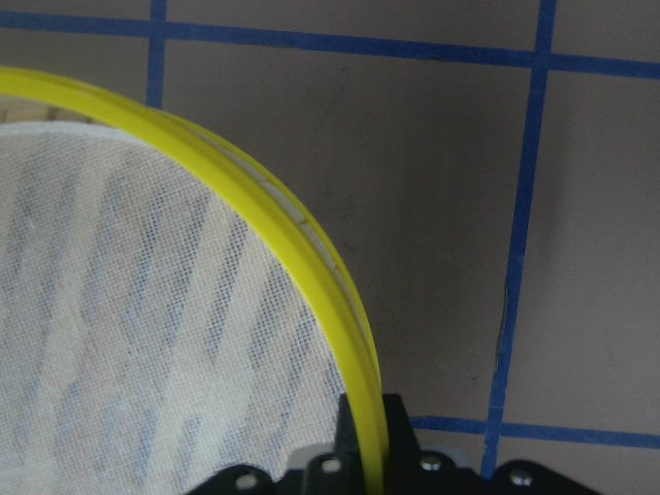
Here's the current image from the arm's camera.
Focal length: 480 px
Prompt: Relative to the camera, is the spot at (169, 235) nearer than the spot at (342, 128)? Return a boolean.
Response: true

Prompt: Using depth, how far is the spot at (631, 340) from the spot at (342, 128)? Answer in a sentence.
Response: The direct distance between the spot at (631, 340) and the spot at (342, 128) works out to 23.3 centimetres.

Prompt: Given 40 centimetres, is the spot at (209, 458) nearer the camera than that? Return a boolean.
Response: true

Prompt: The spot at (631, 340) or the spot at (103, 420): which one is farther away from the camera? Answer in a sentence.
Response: When the spot at (631, 340) and the spot at (103, 420) are compared by camera distance, the farther is the spot at (631, 340).

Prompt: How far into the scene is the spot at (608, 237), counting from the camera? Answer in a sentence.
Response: The distance between the camera and the spot at (608, 237) comes out to 30.3 centimetres.

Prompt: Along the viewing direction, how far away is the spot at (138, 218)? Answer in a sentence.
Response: The range from the camera to the spot at (138, 218) is 14.9 centimetres.

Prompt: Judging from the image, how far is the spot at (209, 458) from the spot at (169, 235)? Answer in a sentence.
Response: The actual distance between the spot at (209, 458) and the spot at (169, 235) is close to 7.5 centimetres.

